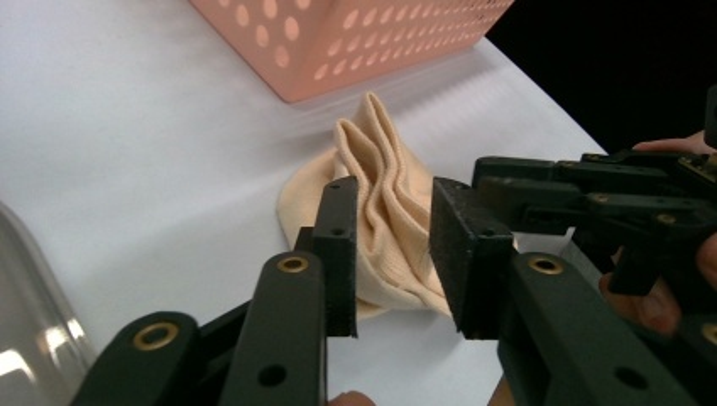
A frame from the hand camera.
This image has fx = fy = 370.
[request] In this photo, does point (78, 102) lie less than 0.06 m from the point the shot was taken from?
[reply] No.
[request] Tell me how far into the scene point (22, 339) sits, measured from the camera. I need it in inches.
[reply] 3.6 in.
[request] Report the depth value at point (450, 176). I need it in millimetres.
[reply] 227 mm.
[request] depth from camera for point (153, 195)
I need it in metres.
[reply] 0.132 m.
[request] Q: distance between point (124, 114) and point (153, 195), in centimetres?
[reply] 4.0 cm.
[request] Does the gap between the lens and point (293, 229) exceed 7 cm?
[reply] Yes.
